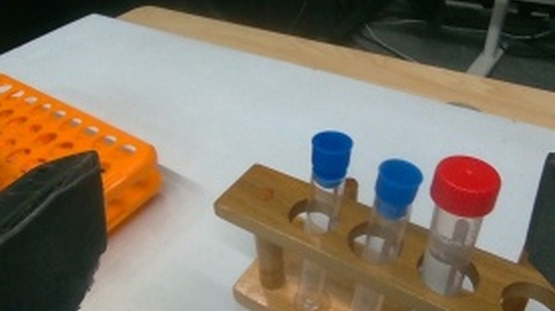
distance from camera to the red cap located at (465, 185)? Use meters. 0.139 m
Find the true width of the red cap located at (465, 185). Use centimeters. 1.9 cm
